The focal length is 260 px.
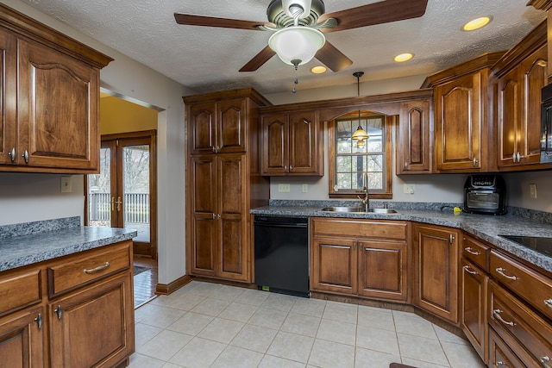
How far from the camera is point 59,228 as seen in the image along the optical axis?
1972 mm

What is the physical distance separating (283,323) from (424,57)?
9.53 feet

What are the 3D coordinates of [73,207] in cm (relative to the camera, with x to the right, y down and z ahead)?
(-162, 19, 210)

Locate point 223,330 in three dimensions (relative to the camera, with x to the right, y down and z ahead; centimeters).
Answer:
(-45, 126, 225)

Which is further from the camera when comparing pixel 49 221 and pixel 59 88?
pixel 49 221

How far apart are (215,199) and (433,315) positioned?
2.52 meters

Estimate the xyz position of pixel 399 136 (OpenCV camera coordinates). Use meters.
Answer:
(1.36, -0.52, 2.87)

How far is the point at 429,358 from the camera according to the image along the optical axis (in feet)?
6.11

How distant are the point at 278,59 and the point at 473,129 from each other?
1897 mm

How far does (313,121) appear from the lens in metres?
3.12

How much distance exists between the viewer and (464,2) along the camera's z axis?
5.78ft

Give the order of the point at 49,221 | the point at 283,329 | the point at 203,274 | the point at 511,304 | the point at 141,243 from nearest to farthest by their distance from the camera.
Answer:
the point at 511,304, the point at 49,221, the point at 283,329, the point at 203,274, the point at 141,243

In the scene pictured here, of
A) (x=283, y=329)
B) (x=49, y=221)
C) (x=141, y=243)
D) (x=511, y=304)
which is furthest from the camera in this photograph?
(x=141, y=243)

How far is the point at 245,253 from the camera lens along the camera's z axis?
306 centimetres

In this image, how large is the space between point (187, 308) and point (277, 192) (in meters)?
1.76

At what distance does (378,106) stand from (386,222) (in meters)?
1.29

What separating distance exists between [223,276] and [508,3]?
351 cm

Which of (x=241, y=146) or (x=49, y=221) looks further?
(x=241, y=146)

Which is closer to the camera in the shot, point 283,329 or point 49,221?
point 49,221

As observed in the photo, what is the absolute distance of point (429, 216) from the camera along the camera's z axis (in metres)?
2.39

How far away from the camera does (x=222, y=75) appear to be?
3.01m

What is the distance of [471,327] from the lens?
1861mm

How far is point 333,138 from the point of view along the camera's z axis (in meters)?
3.39
